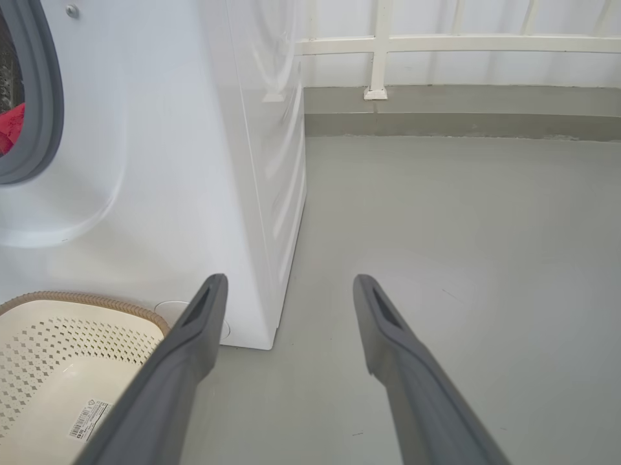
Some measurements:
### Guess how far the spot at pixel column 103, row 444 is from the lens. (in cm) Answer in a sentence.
The spot at pixel column 103, row 444 appears at a camera distance of 4.9 cm.

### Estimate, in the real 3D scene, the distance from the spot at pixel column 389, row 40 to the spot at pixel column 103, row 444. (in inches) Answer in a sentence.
Measured point to point, the spot at pixel column 389, row 40 and the spot at pixel column 103, row 444 are 39.5 in apart.

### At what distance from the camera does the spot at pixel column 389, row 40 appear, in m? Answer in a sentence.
The z-distance from the camera to the spot at pixel column 389, row 40 is 0.851 m.

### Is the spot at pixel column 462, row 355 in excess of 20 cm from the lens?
Yes

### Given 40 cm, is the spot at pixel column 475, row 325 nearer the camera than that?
No

